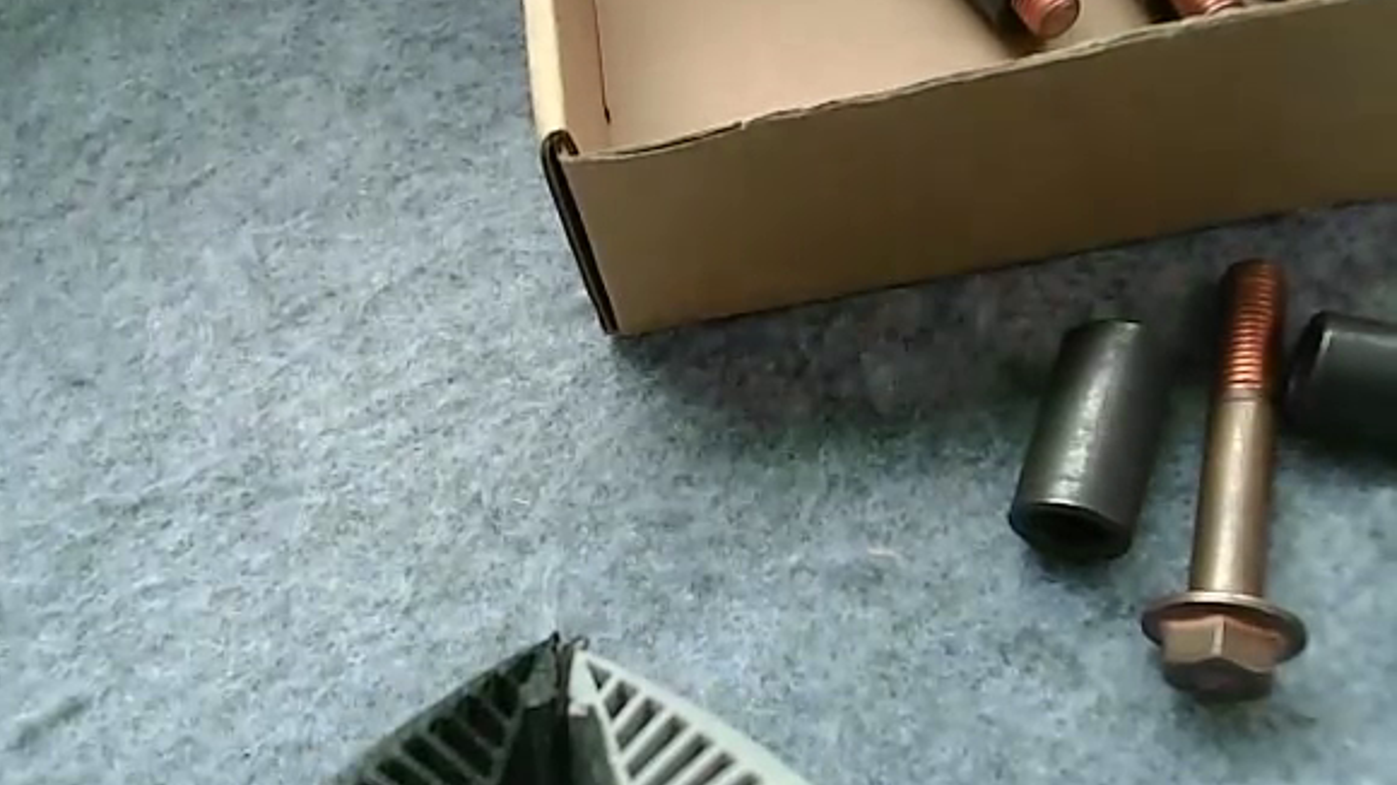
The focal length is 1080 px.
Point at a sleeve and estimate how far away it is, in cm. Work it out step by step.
Pixel: (1089, 439)
Opposite edges: (1061, 556), (1129, 320)
Size in pixels = sqrt((1129 - 1061)^2 + (556 - 320)^2) = 246 px
Real size ≈ 3.8 cm
Distance = focal length * real size / size in pixels = 1080 * 3.8 / 246 = 16.7 cm
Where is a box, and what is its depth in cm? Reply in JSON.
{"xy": [916, 145], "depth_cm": 16.4}
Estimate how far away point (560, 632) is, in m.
0.183
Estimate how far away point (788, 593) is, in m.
0.179
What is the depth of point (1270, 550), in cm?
16.7
